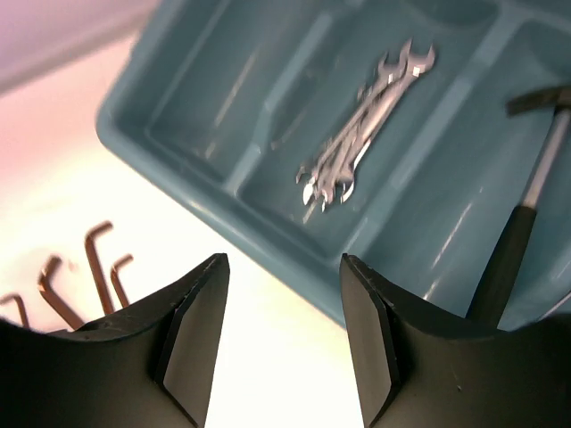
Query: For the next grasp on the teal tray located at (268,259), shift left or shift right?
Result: left
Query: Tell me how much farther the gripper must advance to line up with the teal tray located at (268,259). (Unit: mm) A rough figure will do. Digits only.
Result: 64
